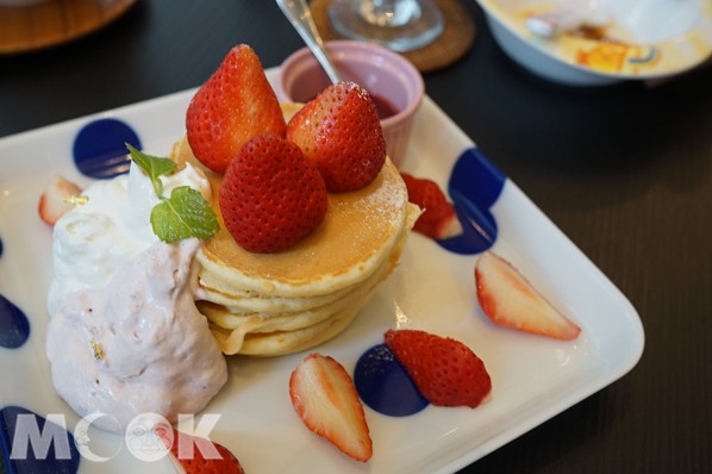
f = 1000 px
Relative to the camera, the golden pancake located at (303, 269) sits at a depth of 0.375 m.
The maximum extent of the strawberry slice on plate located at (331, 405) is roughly 0.045 m.
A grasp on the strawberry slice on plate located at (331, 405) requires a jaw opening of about 0.023 m.
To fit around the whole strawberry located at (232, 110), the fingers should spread 0.037 m.
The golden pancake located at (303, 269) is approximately 0.095 m in width.
